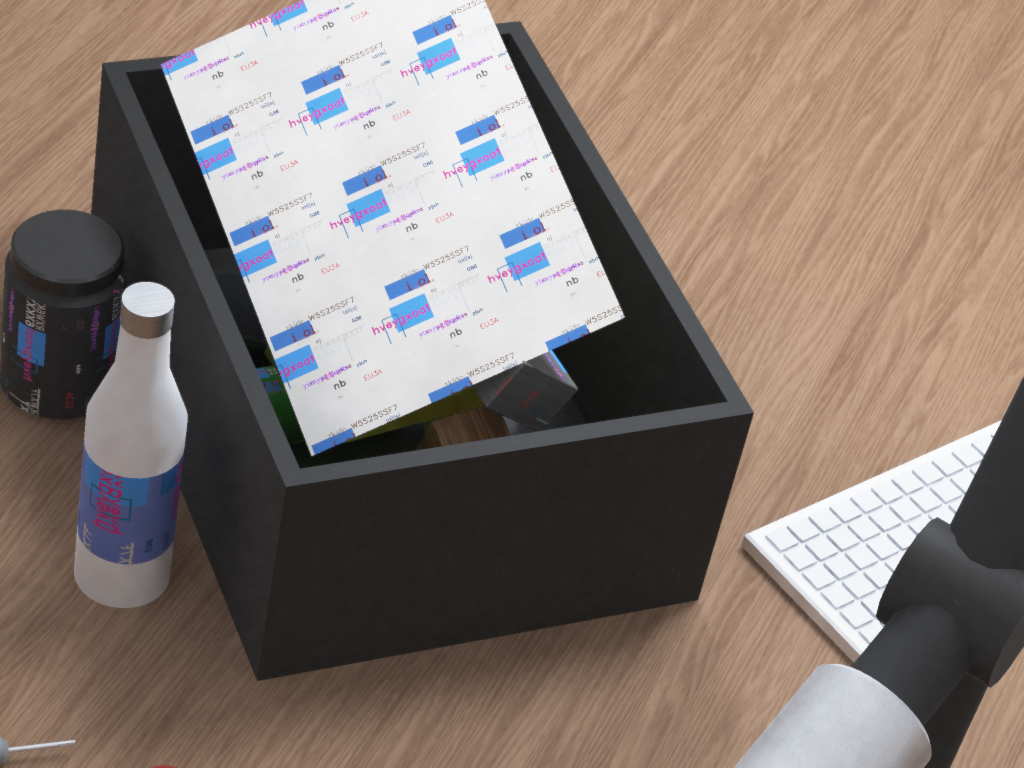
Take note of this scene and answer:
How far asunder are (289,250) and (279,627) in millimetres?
246

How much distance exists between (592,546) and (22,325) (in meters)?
0.392

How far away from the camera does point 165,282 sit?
182.6cm

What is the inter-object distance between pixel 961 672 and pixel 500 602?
1.680 ft

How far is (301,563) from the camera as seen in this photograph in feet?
5.552

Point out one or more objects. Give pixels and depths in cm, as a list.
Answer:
- jar (60, 311): 181.8 cm

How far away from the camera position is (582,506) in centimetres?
175.1

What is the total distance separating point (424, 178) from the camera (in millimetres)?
1811

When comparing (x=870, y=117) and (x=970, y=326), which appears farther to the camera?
(x=870, y=117)

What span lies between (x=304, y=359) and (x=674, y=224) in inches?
17.62

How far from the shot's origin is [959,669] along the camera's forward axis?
1.320m

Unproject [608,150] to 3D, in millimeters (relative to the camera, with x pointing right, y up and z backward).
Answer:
(74, 178, -2194)

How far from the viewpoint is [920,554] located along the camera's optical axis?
1.330 metres

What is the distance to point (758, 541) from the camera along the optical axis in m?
1.891

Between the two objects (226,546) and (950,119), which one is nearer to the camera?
(226,546)

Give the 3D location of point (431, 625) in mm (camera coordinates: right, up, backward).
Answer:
(-50, -150, -1779)

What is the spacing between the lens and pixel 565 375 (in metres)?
1.792

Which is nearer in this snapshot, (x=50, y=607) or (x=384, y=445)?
(x=50, y=607)
